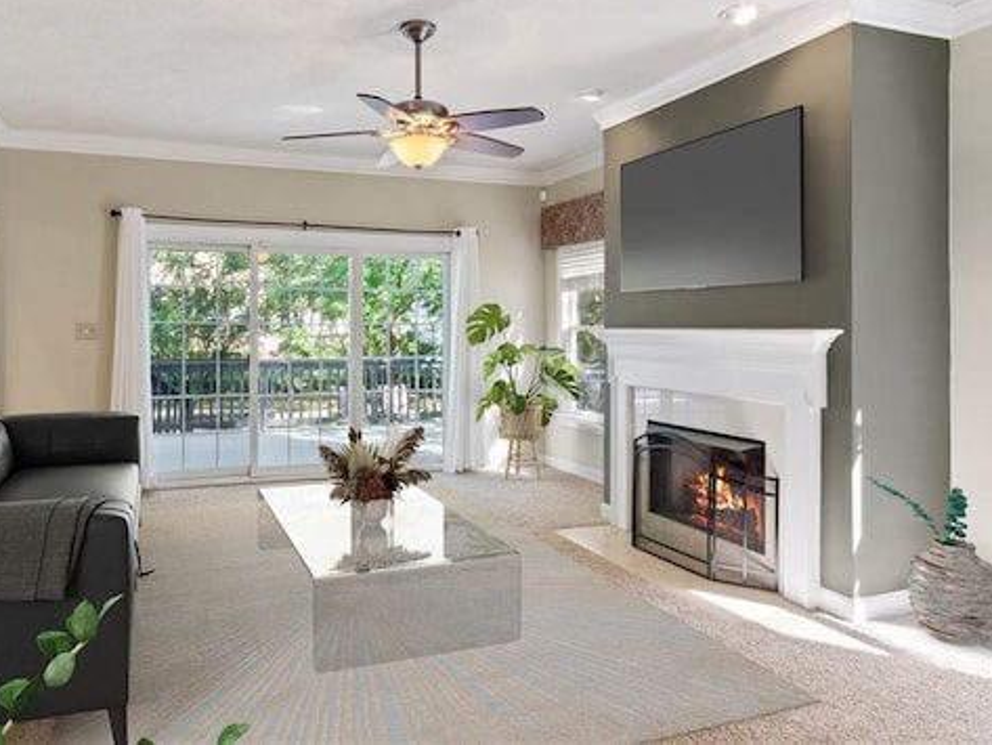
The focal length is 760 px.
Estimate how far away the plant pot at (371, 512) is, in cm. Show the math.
Edge pixels: (350, 512), (393, 512)
Real size: about 19.7 cm
Size in pixels = 393 - 350 = 43 px
Depth = focal length * real size / size in pixels = 760 * 19.7 / 43 = 348.2 cm
